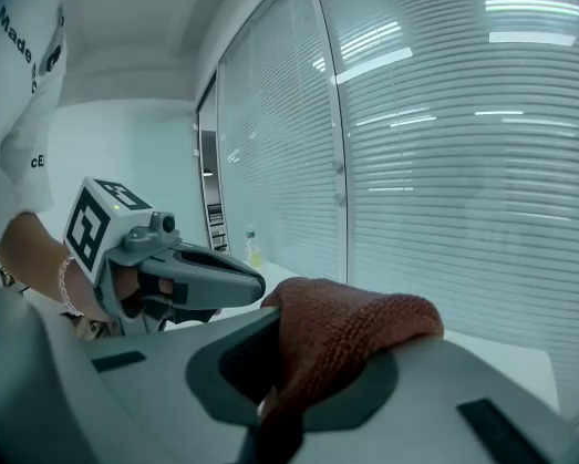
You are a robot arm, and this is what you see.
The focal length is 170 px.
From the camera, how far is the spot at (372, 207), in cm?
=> 43.3 cm.
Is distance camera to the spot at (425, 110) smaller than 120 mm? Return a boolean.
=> False
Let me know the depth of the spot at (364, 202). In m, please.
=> 0.447 m.
